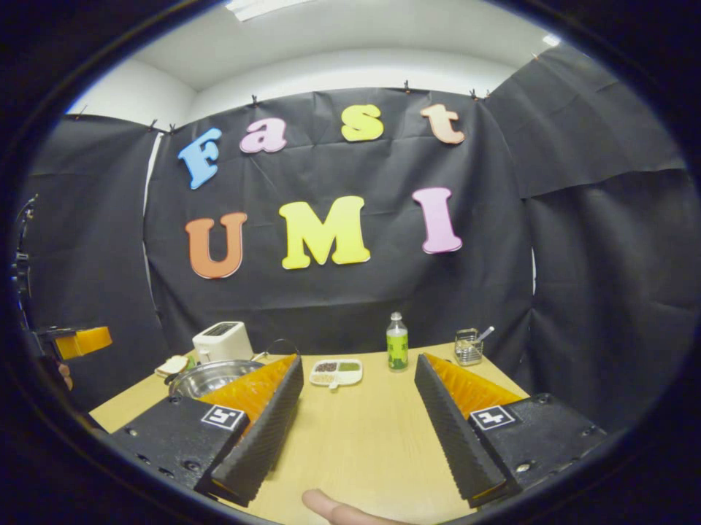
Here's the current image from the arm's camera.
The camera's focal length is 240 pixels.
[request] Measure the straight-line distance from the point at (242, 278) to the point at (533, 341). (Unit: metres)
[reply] 1.371 metres.
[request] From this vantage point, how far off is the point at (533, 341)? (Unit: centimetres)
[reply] 80.7 centimetres.
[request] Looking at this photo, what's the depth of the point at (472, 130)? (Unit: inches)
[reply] 33.5 inches.
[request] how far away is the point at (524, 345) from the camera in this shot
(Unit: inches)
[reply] 34.0 inches.
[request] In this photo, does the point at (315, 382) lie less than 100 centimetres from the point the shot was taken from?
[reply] Yes.
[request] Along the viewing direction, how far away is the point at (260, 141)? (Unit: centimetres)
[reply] 89.5 centimetres.
